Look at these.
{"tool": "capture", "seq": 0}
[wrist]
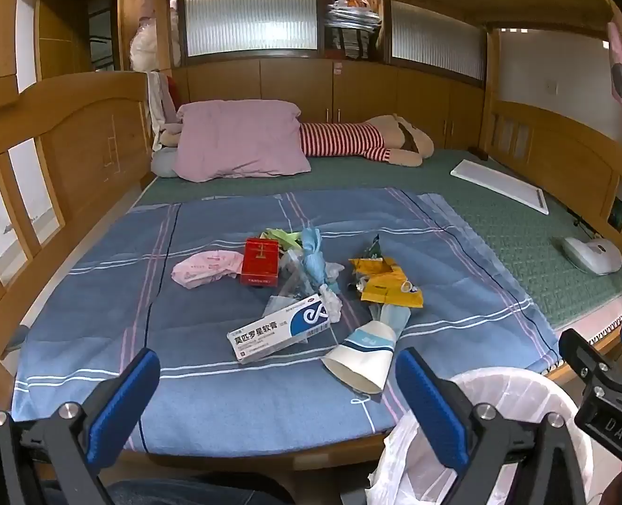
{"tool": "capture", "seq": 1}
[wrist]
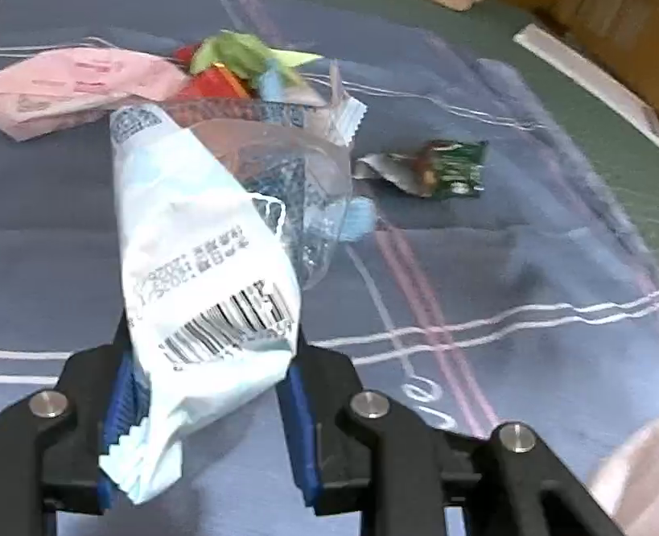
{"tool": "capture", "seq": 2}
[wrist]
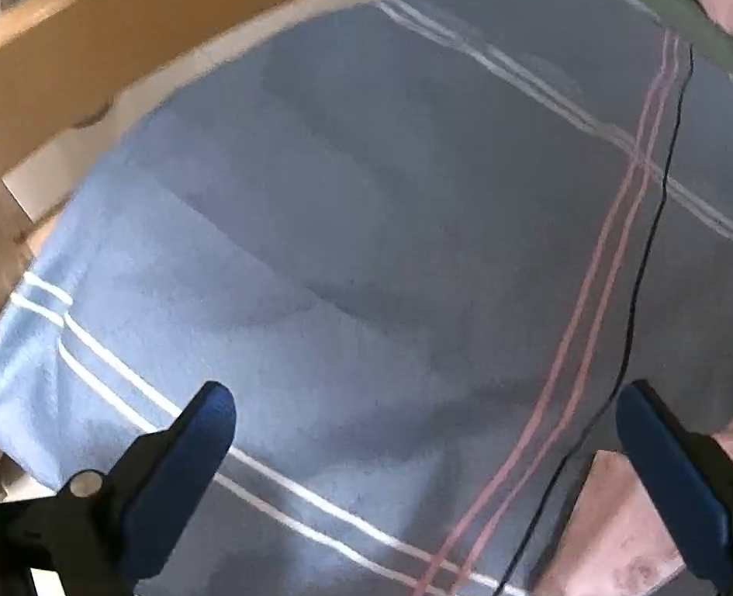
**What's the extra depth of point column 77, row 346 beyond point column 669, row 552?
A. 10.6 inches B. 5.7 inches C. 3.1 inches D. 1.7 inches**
D

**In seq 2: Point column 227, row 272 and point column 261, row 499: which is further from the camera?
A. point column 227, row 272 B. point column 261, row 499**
A

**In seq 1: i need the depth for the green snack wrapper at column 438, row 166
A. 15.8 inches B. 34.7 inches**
A

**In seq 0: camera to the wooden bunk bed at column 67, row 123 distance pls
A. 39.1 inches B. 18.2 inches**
B

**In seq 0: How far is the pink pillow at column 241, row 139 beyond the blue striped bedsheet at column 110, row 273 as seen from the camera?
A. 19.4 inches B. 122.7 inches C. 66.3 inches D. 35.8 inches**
A

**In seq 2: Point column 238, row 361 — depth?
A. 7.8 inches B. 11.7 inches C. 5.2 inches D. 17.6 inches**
A

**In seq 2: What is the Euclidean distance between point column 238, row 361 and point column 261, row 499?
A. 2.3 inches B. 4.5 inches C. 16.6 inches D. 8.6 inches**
A

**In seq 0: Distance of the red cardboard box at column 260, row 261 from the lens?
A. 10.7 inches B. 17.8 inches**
B

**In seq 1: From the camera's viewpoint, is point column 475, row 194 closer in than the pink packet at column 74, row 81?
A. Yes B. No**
B

